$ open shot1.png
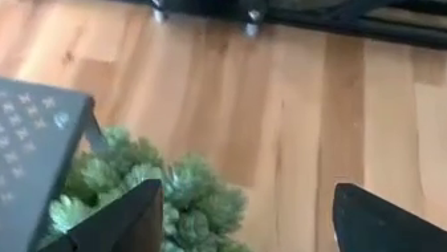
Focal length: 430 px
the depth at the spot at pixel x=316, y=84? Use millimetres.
About 449 millimetres

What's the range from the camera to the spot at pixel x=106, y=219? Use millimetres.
About 81 millimetres

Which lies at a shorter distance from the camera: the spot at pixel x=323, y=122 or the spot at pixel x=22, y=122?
The spot at pixel x=22, y=122

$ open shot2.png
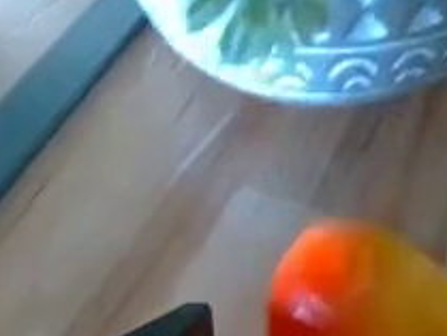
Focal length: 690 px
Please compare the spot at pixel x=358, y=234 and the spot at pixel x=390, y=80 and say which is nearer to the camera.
The spot at pixel x=358, y=234

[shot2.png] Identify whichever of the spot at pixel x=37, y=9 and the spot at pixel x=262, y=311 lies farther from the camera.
The spot at pixel x=37, y=9

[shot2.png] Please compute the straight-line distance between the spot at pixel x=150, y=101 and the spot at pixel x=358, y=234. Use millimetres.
About 74 millimetres

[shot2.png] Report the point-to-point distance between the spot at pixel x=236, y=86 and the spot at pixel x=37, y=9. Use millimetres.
About 57 millimetres

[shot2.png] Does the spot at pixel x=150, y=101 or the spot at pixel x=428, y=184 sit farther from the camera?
The spot at pixel x=150, y=101

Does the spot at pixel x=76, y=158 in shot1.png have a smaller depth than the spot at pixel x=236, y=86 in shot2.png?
No

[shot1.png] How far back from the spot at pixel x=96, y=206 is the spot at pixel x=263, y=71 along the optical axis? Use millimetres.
About 222 millimetres

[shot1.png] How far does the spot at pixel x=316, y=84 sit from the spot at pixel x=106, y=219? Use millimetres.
About 391 millimetres

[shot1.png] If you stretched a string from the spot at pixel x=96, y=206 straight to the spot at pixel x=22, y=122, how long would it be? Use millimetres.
About 72 millimetres

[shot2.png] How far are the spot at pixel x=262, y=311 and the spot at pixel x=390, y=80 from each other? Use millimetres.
About 49 millimetres

